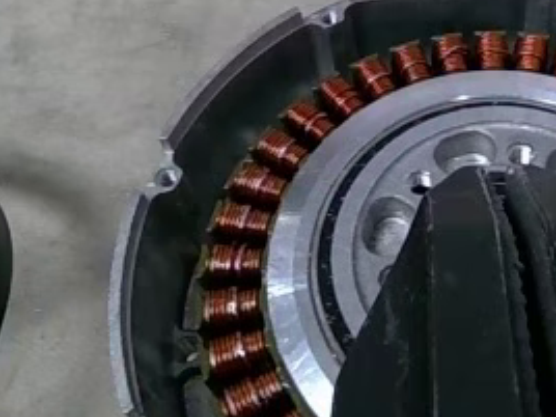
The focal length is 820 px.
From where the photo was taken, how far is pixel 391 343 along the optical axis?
0.219ft

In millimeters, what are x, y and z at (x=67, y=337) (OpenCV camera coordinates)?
(-31, 19, 131)

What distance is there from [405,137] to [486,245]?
4.6 centimetres

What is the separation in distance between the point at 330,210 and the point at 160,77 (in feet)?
0.186

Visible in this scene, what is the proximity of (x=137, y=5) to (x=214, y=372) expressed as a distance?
8.7 cm

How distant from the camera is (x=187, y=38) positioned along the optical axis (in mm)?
158

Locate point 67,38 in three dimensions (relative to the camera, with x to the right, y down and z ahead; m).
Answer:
(-0.040, -0.033, 0.162)

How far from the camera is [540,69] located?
0.393ft

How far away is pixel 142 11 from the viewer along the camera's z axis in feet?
0.536

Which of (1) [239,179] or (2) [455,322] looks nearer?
(2) [455,322]

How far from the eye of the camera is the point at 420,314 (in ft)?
0.220

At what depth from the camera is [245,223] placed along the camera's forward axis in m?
0.115

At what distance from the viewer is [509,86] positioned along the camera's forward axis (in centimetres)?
11.5

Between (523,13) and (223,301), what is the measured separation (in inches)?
2.54

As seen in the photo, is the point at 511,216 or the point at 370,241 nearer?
the point at 511,216

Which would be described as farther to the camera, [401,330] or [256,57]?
[256,57]

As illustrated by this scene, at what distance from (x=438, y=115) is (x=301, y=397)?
4.3 cm

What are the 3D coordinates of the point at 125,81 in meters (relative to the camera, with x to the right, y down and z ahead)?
(-0.028, -0.024, 0.155)

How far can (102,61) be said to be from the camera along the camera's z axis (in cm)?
15.8

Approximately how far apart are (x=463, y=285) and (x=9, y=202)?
9.8 cm

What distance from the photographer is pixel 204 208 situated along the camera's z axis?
0.396 ft
